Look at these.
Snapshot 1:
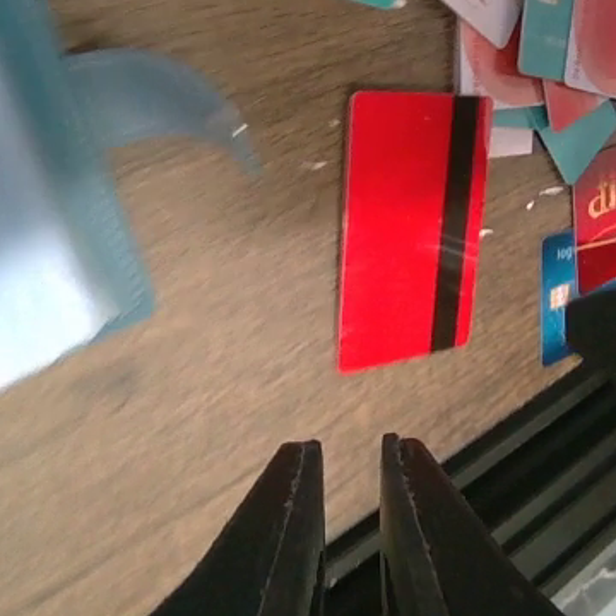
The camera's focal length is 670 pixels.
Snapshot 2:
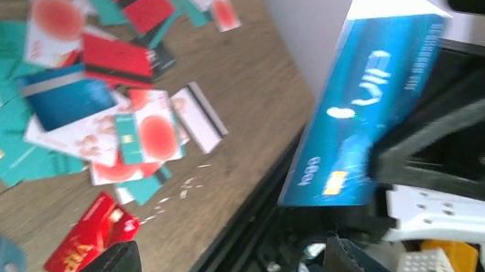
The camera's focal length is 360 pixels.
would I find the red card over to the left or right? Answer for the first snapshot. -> right
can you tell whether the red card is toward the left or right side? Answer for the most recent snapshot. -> left
